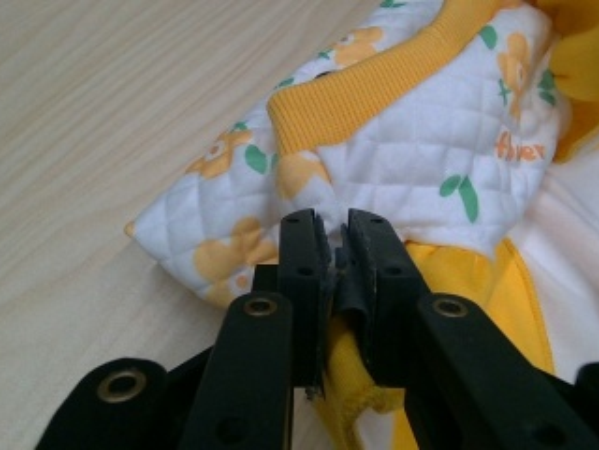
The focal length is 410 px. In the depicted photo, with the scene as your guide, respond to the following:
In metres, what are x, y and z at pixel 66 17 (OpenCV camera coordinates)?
(-0.123, -0.109, 0.212)

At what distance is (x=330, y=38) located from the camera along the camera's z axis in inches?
8.54

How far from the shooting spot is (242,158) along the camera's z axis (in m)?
0.125

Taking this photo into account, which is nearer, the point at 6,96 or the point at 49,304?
the point at 49,304

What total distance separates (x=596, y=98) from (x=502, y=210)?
79 mm

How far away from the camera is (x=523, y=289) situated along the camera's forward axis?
0.140 meters

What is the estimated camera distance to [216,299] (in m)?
0.122

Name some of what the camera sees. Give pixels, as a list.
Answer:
- yellow ribbed band (369, 85)

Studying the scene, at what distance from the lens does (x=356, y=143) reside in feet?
0.343

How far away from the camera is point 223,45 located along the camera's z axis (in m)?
0.209

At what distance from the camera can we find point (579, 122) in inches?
6.35

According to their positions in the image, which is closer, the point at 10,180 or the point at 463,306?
the point at 463,306

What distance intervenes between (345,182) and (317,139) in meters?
0.013

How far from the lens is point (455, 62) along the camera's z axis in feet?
0.385

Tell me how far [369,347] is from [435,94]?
0.233 ft

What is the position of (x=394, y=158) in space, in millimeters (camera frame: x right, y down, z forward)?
(24, -17, 104)

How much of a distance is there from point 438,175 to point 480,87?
31 millimetres
